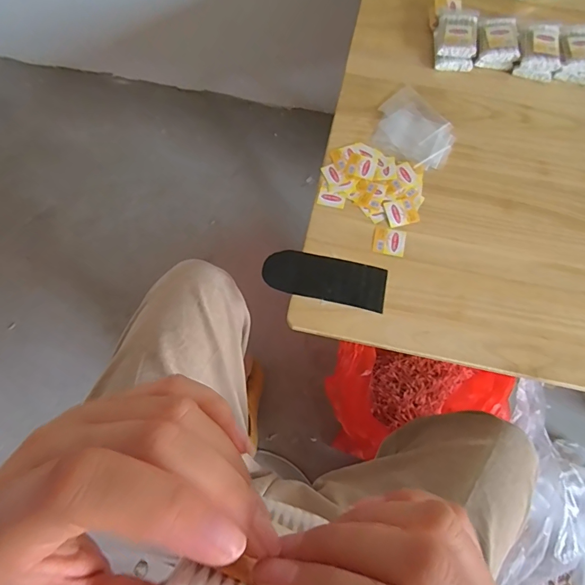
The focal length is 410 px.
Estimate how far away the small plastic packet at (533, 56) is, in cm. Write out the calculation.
Edges: (537, 24), (536, 81)
Physical span ≈ 9.0 cm
Span in pixels = √((537 - 536)² + (81 - 24)²) = 57 px
Distance = focal length · physical span / span in pixels = 410 · 9.0 / 57 = 64.7 cm
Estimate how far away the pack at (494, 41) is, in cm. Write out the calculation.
Edges: (497, 17), (498, 70)
Physical span ≈ 8.4 cm
Span in pixels = √((498 - 497)² + (70 - 17)²) = 53 px
Distance = focal length · physical span / span in pixels = 410 · 8.4 / 53 = 65.0 cm
